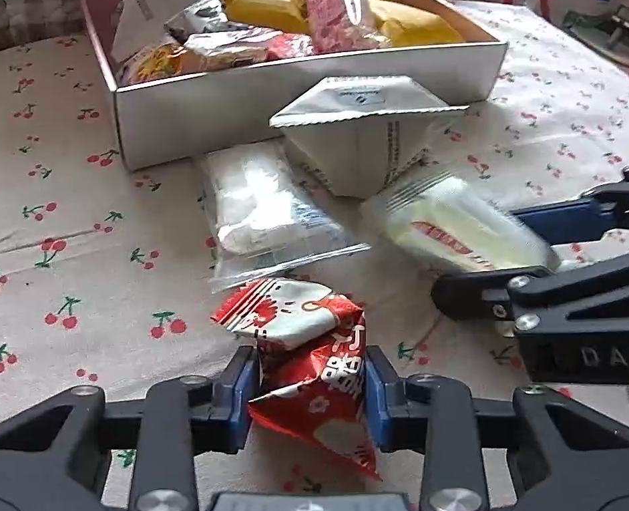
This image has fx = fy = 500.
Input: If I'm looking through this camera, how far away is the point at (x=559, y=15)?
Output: roughly 148.6 cm
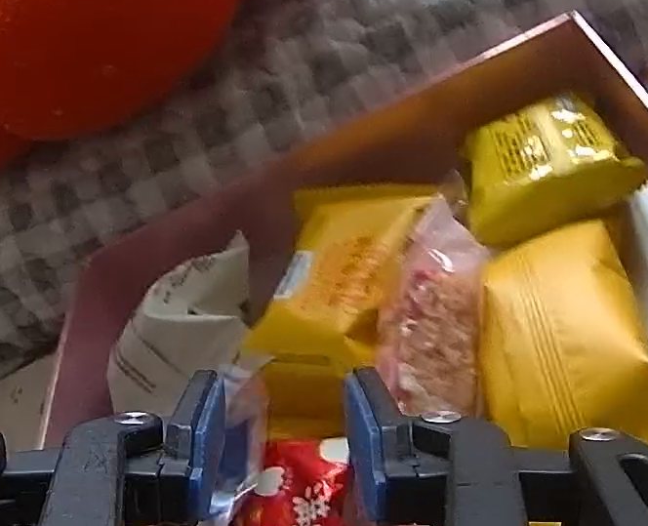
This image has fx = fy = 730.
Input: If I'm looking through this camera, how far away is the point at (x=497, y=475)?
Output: roughly 8.3 cm
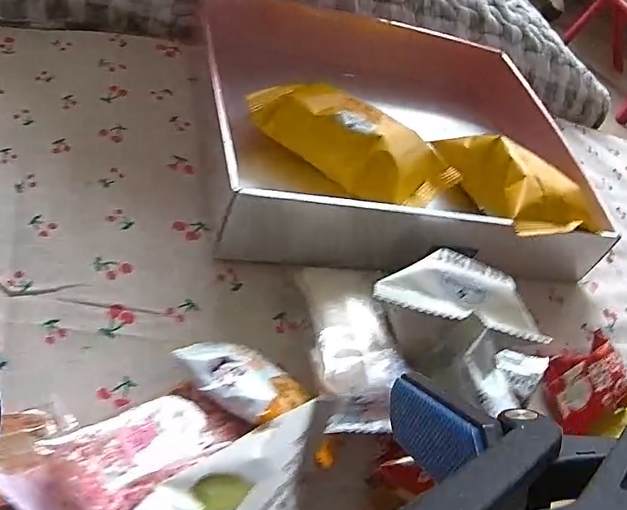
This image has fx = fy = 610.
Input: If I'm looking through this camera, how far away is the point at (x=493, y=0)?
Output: roughly 49.0 cm
